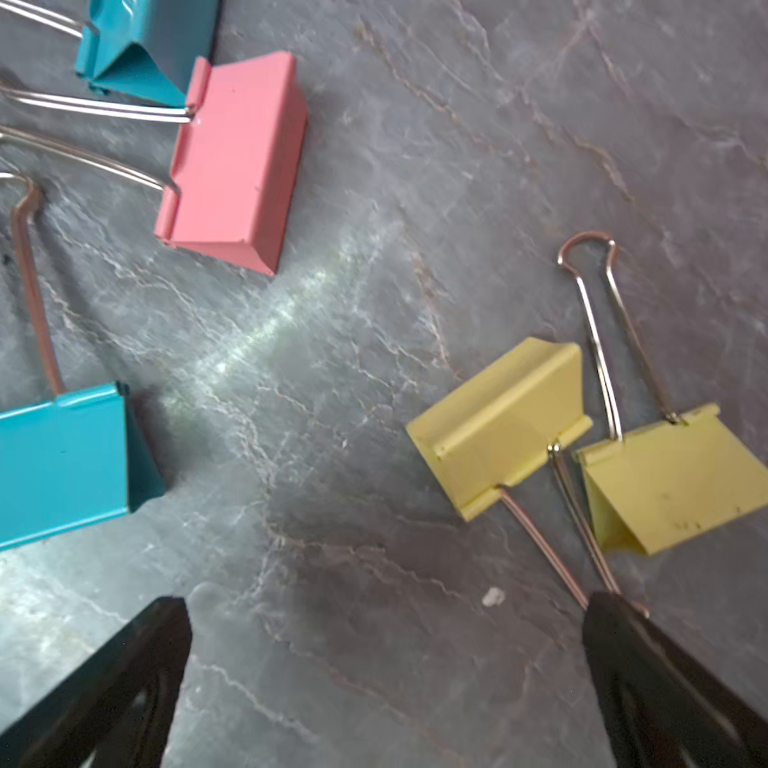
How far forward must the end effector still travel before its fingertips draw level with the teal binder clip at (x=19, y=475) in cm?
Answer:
2.1
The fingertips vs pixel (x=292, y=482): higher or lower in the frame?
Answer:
lower
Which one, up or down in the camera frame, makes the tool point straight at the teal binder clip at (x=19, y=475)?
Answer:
up
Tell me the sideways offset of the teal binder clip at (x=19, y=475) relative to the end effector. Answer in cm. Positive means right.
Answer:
-8.9
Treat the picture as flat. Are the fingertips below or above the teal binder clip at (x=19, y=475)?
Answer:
below
